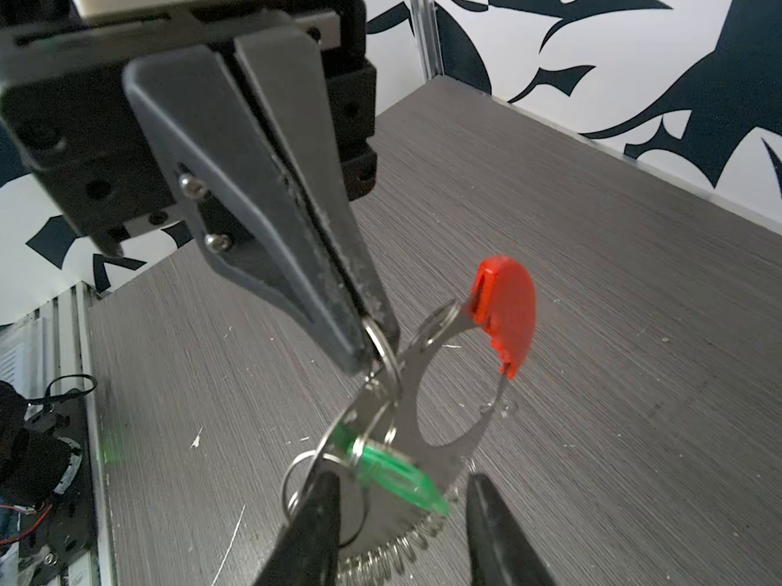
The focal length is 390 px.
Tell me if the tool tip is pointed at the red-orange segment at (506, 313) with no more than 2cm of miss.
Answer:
no
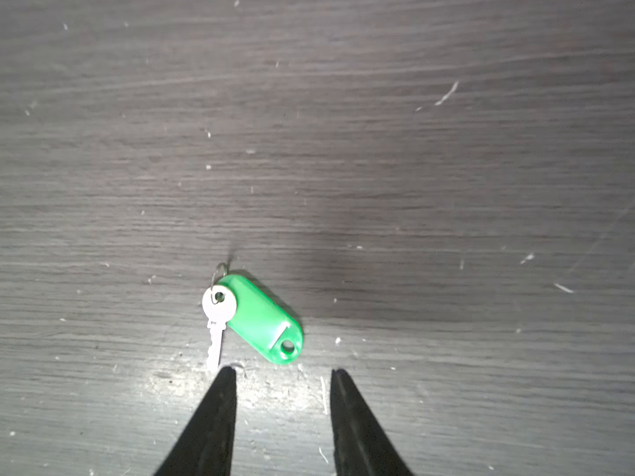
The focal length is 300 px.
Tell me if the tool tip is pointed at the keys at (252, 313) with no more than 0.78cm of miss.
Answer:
no
